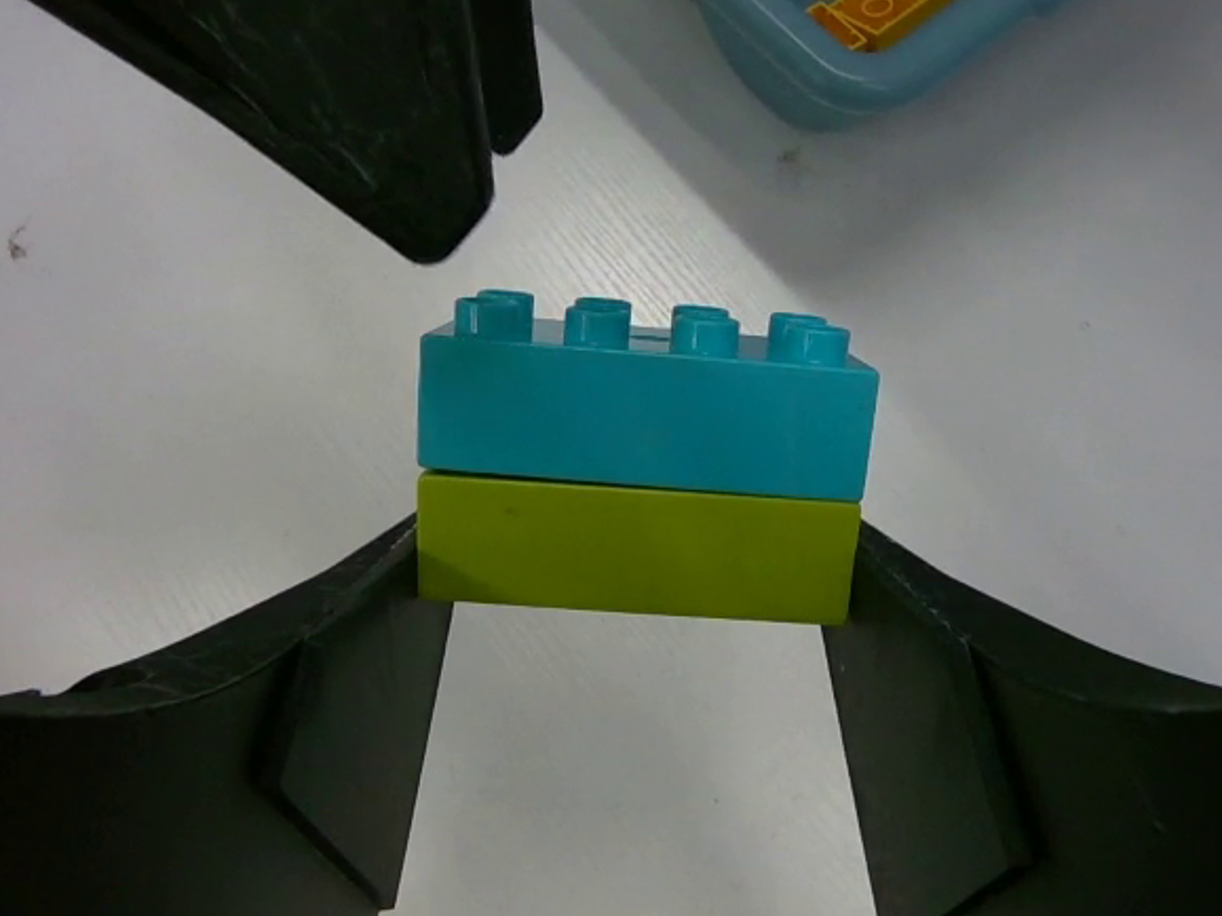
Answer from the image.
Is the yellow-orange brick seen at <895, 1> farther from the camera or closer to it than the lime green lego seen at <501, 539>? Answer: farther
When the lime green lego seen at <501, 539> is moved to the yellow-orange brick seen at <895, 1>, does it go right or left in the photo? Answer: right
Should the lime green lego seen at <501, 539> go down or up in the frame in order to reach the yellow-orange brick seen at <895, 1>? Answer: up
